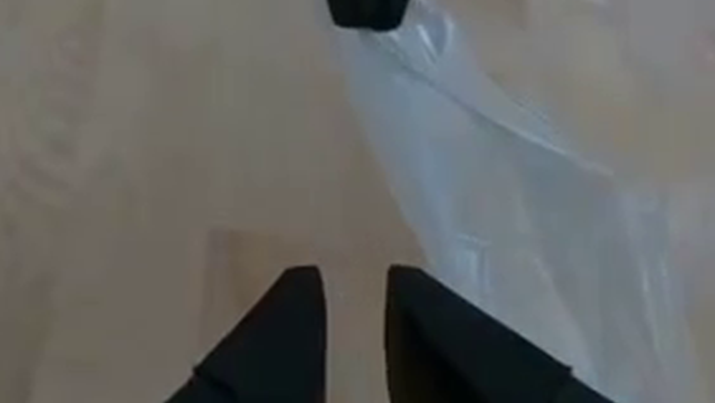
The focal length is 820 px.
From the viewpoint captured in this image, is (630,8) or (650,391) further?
(630,8)

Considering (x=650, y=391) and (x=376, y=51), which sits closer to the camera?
(x=650, y=391)

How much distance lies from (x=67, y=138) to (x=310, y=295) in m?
0.172

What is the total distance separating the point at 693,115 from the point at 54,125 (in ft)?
0.855

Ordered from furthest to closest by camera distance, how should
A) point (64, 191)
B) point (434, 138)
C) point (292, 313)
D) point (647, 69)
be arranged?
point (647, 69)
point (434, 138)
point (64, 191)
point (292, 313)

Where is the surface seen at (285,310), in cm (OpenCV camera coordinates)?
(-0.8, 1.2, 9.0)

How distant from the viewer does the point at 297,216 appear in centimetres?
26.0

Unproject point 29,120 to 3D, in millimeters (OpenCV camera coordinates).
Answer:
(-100, -24, 241)

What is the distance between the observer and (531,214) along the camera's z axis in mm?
298

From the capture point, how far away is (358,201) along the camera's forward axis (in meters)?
0.272

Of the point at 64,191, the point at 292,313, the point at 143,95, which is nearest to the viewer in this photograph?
the point at 292,313

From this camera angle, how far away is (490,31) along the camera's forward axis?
1.114 ft

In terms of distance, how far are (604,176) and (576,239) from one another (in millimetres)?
36

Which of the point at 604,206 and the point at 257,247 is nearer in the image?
the point at 257,247

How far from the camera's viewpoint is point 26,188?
23.0 centimetres

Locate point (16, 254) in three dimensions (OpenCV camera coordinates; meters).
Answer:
(-0.094, 0.015, 0.219)

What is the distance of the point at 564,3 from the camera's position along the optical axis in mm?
367

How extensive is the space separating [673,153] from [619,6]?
78mm

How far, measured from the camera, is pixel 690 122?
1.171 ft

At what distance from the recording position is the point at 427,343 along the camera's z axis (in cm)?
8.6

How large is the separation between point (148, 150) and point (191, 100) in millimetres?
26

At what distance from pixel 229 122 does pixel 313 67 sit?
43 mm

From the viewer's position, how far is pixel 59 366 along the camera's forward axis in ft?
0.687
